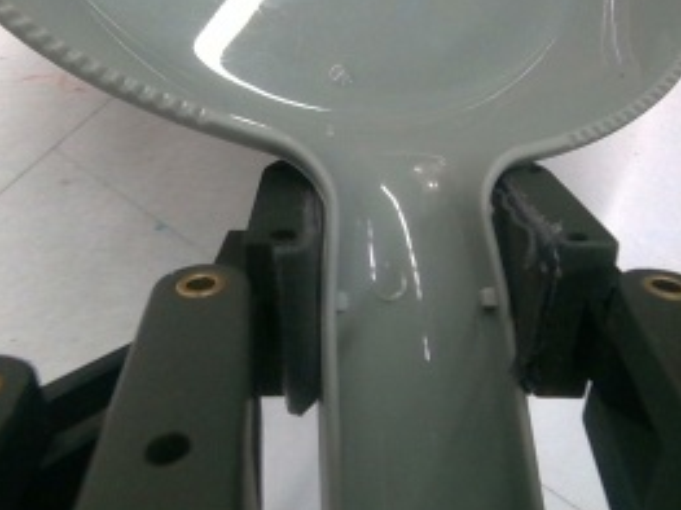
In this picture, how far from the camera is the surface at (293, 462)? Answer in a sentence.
The distance from the camera to the surface at (293, 462) is 0.144 metres.

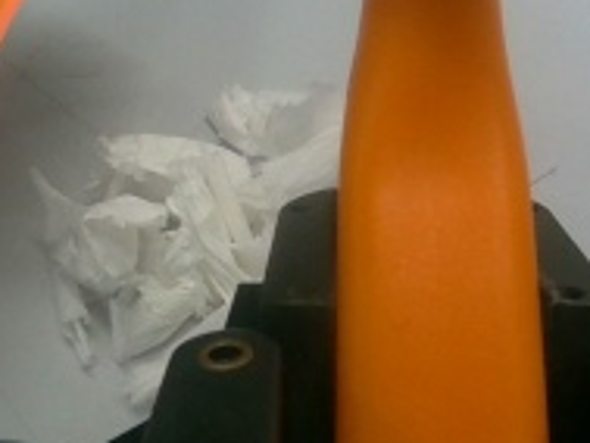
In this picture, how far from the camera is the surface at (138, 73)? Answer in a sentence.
The distance from the camera to the surface at (138, 73) is 0.327 metres.

